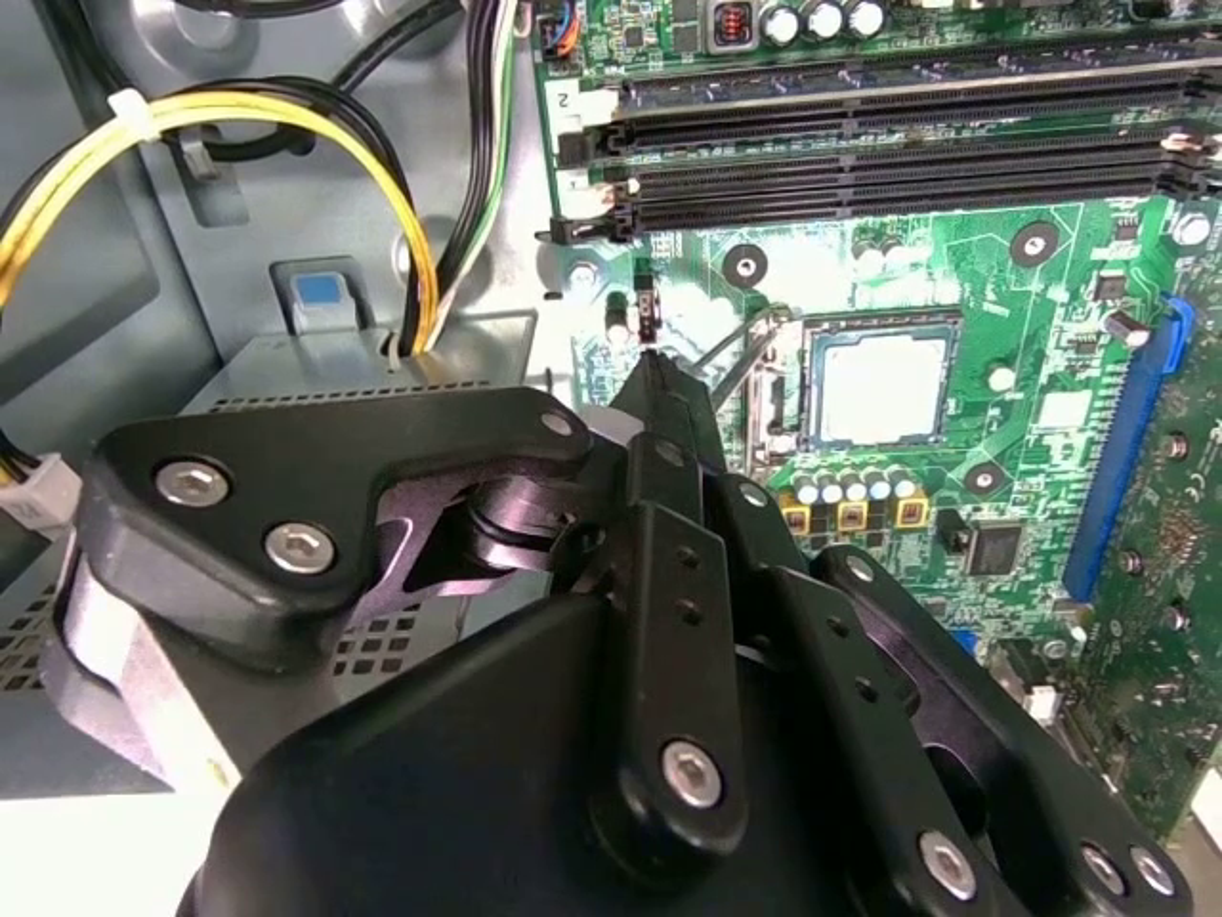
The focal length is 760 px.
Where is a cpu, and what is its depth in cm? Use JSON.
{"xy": [884, 394], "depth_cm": 21.5}
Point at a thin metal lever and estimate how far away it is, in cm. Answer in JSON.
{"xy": [745, 367], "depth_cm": 21.6}
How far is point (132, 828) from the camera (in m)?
0.100
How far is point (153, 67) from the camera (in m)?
0.188
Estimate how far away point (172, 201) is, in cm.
20.5
